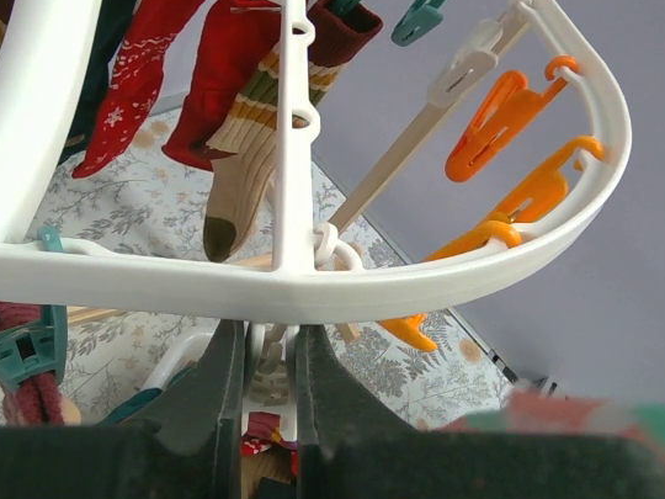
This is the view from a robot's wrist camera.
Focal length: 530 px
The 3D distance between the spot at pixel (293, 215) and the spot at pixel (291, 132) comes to 3.8 centimetres.
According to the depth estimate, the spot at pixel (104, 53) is 38.5 centimetres from the camera.
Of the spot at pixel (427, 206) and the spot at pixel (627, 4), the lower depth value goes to the spot at pixel (627, 4).
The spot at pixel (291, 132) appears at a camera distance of 15.9 centimetres.
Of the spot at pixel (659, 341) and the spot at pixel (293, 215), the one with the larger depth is the spot at pixel (659, 341).
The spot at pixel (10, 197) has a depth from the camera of 11.6 centimetres.
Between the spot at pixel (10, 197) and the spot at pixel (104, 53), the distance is 31.8 centimetres.
